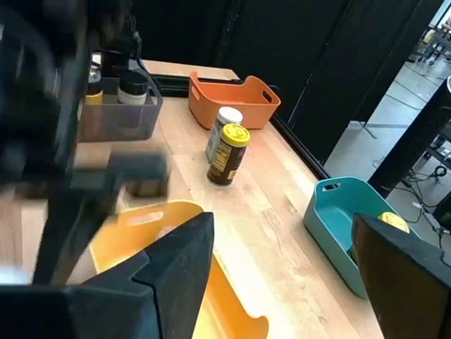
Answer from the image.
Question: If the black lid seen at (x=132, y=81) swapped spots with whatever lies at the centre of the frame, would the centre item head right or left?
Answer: Left.

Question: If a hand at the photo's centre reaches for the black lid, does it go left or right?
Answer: Left.

